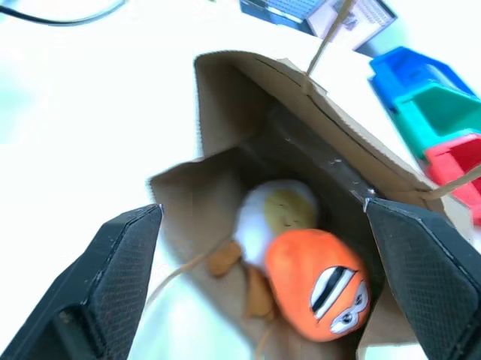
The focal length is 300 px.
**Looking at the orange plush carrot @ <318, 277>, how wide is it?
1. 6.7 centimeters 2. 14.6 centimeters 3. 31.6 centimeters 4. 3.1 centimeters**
1

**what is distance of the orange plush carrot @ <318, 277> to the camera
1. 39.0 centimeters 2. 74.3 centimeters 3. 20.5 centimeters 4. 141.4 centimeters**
3

